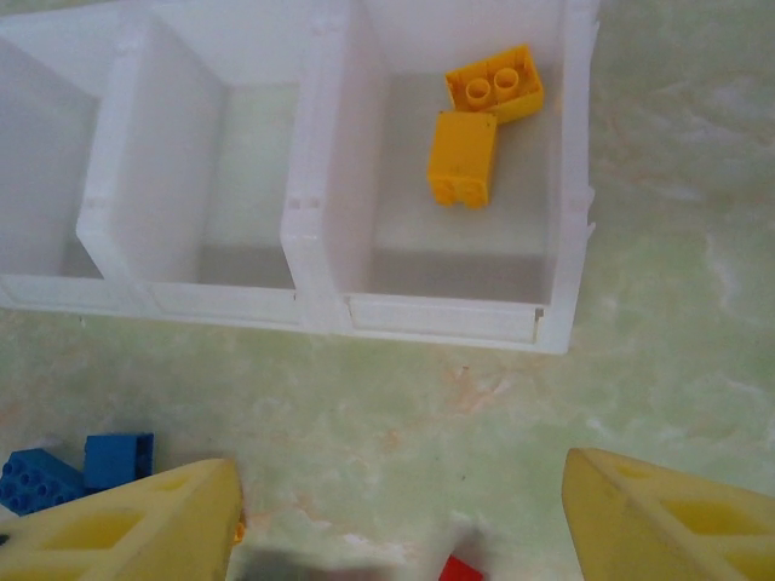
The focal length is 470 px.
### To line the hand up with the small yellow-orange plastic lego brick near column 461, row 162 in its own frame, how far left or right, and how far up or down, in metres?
Move 0.035 metres right and 0.030 metres up.

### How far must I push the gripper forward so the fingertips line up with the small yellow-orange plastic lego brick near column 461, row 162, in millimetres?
Around 182 millimetres to go.

